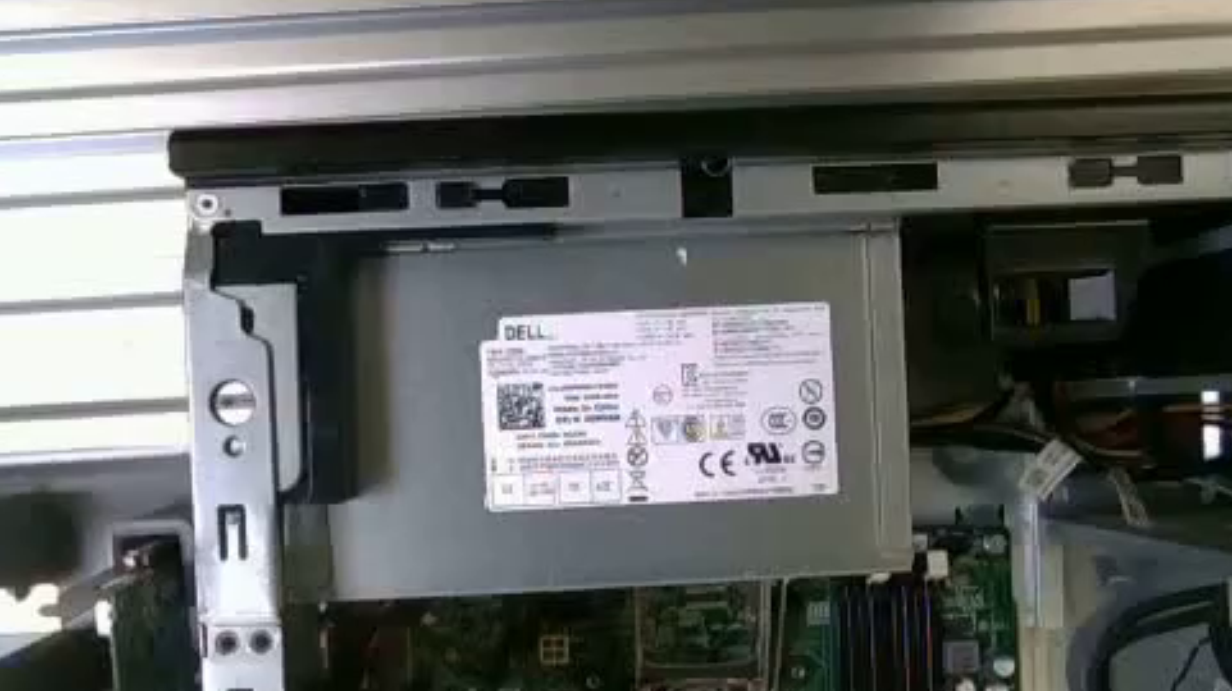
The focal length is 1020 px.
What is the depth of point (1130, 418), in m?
0.35
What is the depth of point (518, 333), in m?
0.22
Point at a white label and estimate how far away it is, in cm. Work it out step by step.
Location: (690, 403)
Opposite edges: (482, 415), (833, 398)
Size in the image = sqrt((833 - 482)**2 + (415 - 398)**2) = 351 px
Physical size ~ 7.7 cm
Depth = focal length * physical size / size in the image = 1020 * 7.7 / 351 = 22.4 cm
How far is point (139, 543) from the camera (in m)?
0.34
